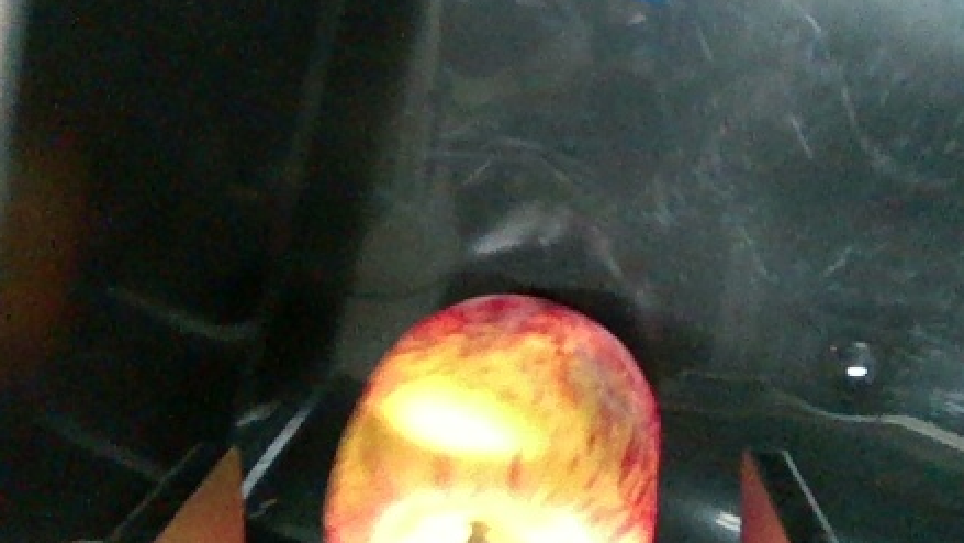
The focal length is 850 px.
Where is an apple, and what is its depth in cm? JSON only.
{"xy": [497, 467], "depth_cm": 15.7}
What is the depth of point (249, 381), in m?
0.239
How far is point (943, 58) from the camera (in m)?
0.194
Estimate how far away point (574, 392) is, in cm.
16.6
